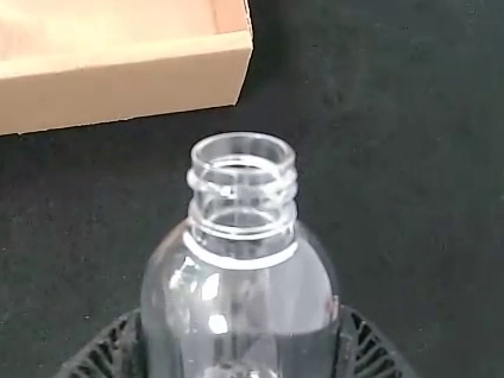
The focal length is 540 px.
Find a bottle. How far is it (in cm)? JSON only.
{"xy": [239, 308], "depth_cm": 11.0}
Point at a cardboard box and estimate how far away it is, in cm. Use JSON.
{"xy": [118, 62], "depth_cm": 21.2}
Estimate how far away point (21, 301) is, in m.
0.236
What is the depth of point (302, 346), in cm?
11.5
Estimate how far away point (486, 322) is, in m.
0.257
